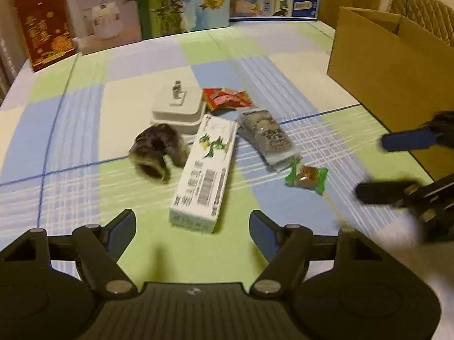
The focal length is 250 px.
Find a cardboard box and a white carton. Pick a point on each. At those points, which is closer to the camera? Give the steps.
Cardboard box: at (403, 73), depth ≈ 23.3 cm
White carton: at (195, 206), depth ≈ 20.0 cm
Compare the depths: 20.0 < 23.3
Closer to the camera: white carton
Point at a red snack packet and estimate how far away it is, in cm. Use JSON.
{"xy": [220, 97], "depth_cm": 31.1}
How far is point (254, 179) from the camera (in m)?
0.25
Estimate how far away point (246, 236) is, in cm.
20.9
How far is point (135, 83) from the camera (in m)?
0.38
